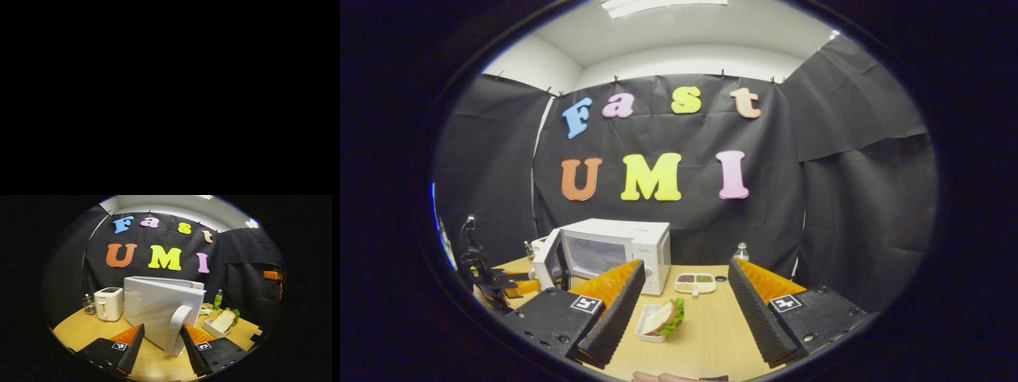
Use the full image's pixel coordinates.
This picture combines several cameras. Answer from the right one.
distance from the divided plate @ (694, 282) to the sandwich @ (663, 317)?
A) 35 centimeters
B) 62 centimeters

A

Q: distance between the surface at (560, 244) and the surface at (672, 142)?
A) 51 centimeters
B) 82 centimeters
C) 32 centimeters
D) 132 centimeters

B

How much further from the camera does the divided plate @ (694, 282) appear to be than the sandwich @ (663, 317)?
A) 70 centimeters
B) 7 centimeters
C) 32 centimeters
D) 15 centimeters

C

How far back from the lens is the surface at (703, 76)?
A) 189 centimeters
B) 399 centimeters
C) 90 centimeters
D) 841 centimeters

C

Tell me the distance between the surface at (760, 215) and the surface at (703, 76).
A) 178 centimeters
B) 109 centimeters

B

